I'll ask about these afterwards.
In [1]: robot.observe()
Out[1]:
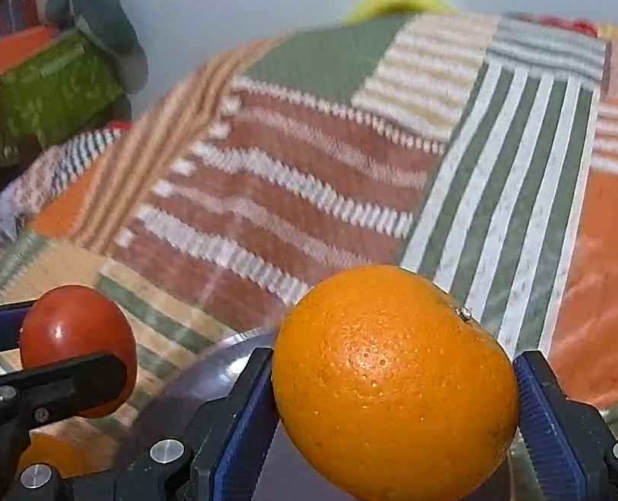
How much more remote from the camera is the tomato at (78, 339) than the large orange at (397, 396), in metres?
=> 0.061
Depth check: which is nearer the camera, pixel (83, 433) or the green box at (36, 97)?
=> pixel (83, 433)
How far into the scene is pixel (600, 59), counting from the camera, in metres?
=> 0.352
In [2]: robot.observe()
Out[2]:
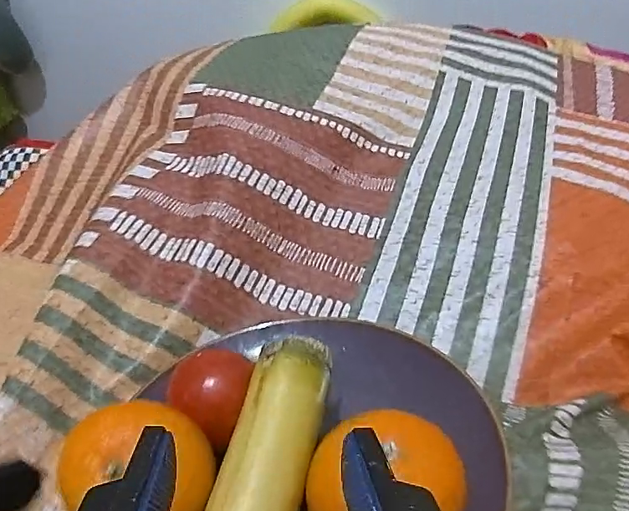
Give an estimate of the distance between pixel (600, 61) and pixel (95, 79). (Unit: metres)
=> 1.317
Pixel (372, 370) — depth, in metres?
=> 0.261
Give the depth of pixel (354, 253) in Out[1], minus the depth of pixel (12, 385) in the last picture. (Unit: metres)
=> 0.062
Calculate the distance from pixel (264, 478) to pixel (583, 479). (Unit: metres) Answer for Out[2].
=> 0.145
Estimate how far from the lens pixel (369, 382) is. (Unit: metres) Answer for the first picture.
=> 0.094
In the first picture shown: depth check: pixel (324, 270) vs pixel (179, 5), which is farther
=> pixel (179, 5)
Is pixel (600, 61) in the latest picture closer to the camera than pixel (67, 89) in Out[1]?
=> yes
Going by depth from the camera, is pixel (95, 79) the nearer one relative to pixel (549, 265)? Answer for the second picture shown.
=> no
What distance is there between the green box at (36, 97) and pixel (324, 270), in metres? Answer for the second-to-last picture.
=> 1.293
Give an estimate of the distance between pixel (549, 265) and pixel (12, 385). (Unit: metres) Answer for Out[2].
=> 0.327
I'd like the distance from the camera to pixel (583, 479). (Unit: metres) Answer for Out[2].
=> 0.197
